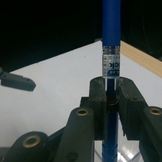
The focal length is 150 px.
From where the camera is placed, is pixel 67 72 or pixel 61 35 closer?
pixel 67 72

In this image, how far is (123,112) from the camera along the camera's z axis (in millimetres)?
79

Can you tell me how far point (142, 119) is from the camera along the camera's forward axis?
70 mm

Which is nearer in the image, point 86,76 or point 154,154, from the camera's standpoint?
point 154,154

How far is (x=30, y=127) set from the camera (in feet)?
0.994

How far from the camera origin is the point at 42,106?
0.342 meters

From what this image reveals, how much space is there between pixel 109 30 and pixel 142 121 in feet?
0.174

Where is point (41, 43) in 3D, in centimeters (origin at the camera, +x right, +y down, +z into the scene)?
(-15.5, -14.9, 60.3)

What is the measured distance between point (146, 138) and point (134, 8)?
50.78 inches

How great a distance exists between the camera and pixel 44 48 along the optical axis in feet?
2.023

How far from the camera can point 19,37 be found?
0.557 metres

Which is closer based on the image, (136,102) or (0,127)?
(136,102)

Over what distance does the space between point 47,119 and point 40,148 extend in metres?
0.270

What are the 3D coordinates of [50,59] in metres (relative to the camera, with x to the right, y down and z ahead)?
(-0.097, -0.072, 0.495)

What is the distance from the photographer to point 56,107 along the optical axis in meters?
0.335

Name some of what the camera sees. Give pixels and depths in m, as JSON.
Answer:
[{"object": "blue pen", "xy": [110, 50], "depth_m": 0.085}]

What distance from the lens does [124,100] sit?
7.8 cm

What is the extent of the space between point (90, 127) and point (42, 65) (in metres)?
0.434
